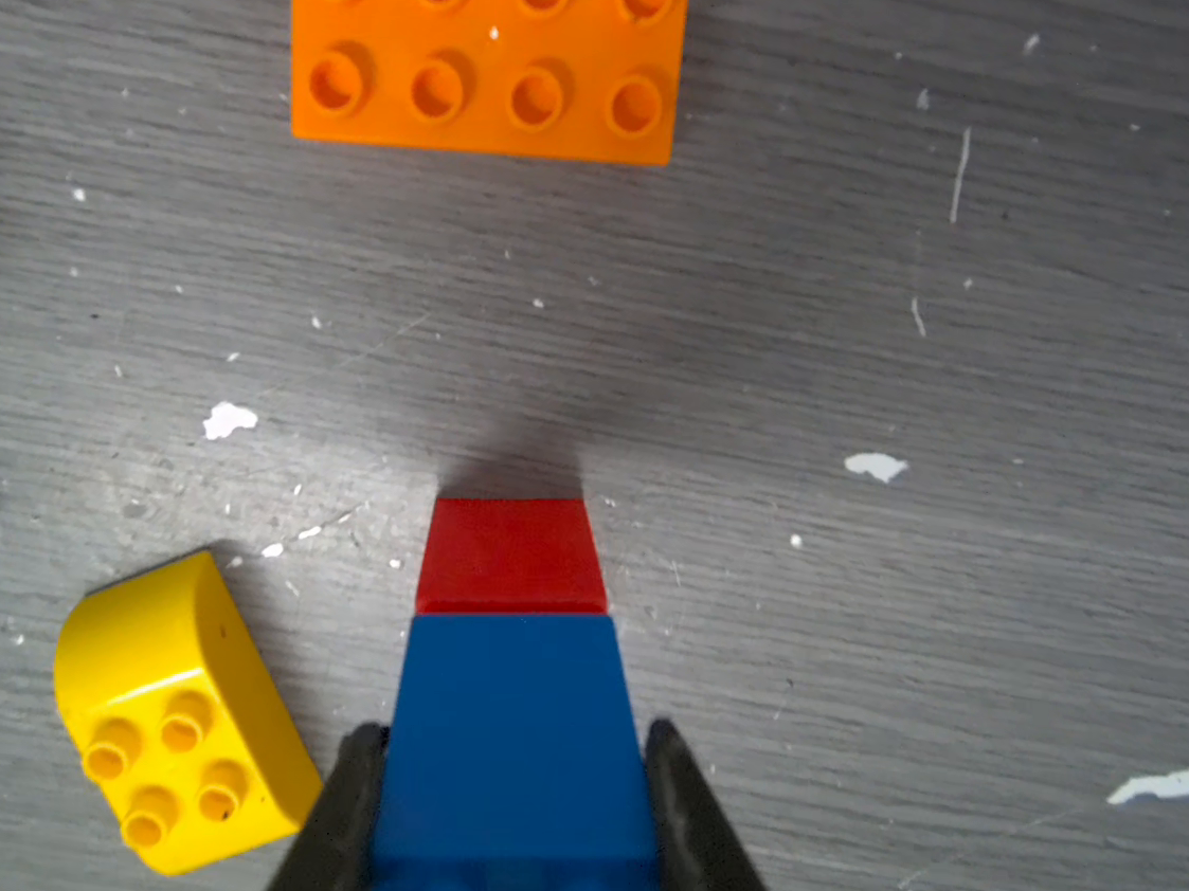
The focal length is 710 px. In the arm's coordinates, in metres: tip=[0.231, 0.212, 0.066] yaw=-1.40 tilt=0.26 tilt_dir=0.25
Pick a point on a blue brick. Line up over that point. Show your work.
Blue brick: pixel (517, 800)
Where the gripper would land: (526, 758)
Gap right in the image ≈ -0.001 m
Gap up in the image ≈ 0.005 m, after correcting for the viewing angle (in raw pixels, the point is below the landing spot)
Image right, in the arm's axes = (cos(yaw), sin(yaw)) = (cos(-1.40), sin(-1.40)) = (0.170, -0.985)
Image up, in the arm's axes = (-sin(yaw), cos(yaw)) = (0.985, 0.170)
Move = gap right · image right + gap up · image up = -0.001 · (0.170, -0.985) + 0.005 · (0.985, 0.170) = (0.005, 0.002) m
Goal = tip + move = (0.231, 0.212) + (0.005, 0.002) = (0.236, 0.214) m
Distance to move = √(0.005² + 0.002²) = 0.005 m
Lined up already (within 0.02 m)? 0.005 < 0.02, so yes
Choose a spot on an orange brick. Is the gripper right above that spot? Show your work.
Orange brick: pixel (489, 37)
Where the gripper would land: (526, 758)
Gap right in the image ≈ -0.007 m
Gap up in the image ≈ 0.090 m
Image right, in the arm's axes = (cos(yaw), sin(yaw)) = (cos(-1.40), sin(-1.40)) = (0.170, -0.985)
Image up, in the arm's axes = (-sin(yaw), cos(yaw)) = (0.985, 0.170)
Move = gap right · image right + gap up · image up = -0.007 · (0.170, -0.985) + 0.090 · (0.985, 0.170) = (0.087, 0.022) m
Goal = tip + move = (0.231, 0.212) + (0.087, 0.022) = (0.318, 0.234) m
Distance to move = √(0.087² + 0.022²) = 0.090 m
Lined up (within 0.02 m)? 0.090 ≥ 0.02, so no
